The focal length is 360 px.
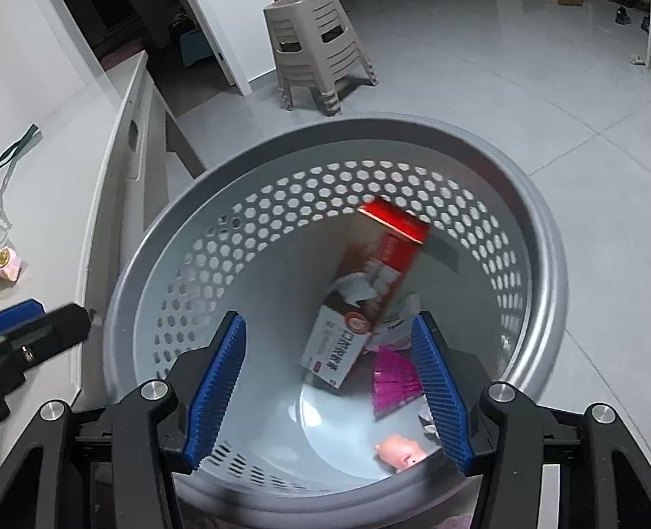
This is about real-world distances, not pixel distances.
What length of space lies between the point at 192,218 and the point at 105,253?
0.253 ft

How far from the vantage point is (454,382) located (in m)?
0.085

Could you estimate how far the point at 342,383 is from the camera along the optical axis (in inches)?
15.07

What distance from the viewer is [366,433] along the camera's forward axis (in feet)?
1.161

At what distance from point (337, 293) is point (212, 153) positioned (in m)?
1.690

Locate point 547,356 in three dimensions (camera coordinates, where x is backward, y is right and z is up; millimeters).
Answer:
(-115, 83, -36)

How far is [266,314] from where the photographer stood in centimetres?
34.5

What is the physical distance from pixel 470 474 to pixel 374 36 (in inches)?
107.97

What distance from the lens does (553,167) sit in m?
1.053

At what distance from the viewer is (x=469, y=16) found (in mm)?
2077

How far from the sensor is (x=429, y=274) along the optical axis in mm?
312

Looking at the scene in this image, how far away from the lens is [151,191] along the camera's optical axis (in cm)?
49.2

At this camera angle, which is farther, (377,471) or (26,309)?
(377,471)

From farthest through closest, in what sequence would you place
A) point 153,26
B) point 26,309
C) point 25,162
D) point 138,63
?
point 153,26 → point 138,63 → point 25,162 → point 26,309

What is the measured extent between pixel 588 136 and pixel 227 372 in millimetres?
1537

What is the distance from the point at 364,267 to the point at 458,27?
2.484 metres

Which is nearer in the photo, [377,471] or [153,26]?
[377,471]

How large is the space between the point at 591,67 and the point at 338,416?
2.095m

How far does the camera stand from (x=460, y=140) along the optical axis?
0.200 m

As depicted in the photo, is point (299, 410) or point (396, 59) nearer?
point (299, 410)

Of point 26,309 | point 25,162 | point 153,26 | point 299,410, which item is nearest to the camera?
point 26,309

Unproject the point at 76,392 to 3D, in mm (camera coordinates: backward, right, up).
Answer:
(-148, -130, -70)

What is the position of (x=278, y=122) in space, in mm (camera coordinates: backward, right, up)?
(-1770, -246, 735)
